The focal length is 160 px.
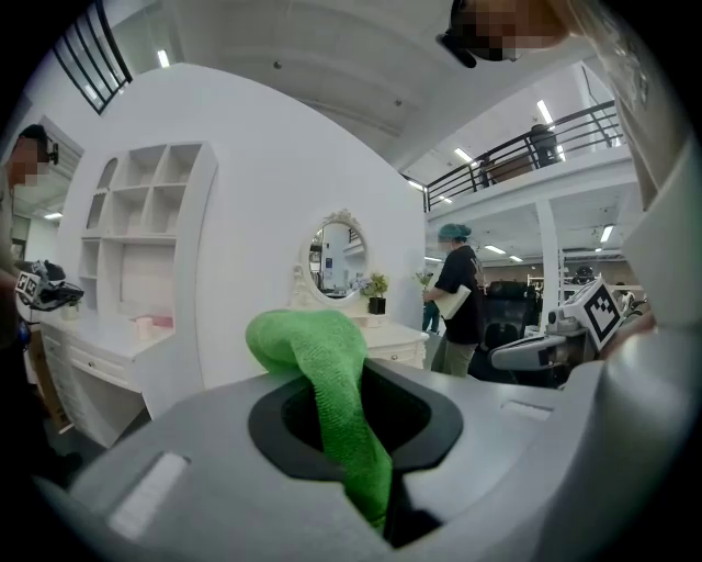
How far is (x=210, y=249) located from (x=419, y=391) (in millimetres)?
1336

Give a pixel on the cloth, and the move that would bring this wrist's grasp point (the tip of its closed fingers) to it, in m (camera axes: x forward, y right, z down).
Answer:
[328,374], offset (-0.041, -0.018, -0.010)

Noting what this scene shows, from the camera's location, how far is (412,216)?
1.593 meters

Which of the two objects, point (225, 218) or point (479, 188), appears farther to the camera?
point (479, 188)

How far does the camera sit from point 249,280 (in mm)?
1020

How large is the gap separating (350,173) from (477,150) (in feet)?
15.514

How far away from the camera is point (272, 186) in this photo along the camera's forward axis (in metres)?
1.066

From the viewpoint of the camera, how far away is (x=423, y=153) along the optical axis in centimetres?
360.0

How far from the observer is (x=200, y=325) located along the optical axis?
884mm

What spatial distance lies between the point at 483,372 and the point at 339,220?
1712 mm

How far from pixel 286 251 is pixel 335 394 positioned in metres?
1.162

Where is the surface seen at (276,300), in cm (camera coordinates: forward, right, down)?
(108.3, -51.7, 14.5)

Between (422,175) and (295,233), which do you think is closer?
(295,233)

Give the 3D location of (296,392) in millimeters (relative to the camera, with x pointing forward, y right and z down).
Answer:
(63, -24, 50)

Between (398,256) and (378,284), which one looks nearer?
(378,284)

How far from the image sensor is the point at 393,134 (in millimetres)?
3916

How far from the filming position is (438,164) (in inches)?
157.31

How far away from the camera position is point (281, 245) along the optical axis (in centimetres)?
109.9
